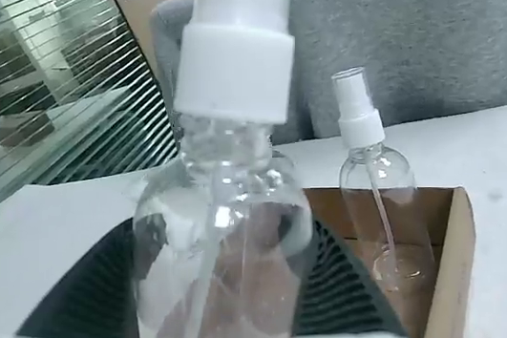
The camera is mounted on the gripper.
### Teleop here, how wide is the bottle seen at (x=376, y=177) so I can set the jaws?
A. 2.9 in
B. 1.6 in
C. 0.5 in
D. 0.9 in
B. 1.6 in

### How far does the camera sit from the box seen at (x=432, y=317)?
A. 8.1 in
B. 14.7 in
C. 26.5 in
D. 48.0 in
A. 8.1 in

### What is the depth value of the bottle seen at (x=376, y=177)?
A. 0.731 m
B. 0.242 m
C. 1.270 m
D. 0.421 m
B. 0.242 m

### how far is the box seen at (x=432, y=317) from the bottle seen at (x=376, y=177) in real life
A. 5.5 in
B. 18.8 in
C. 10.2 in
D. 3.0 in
D. 3.0 in

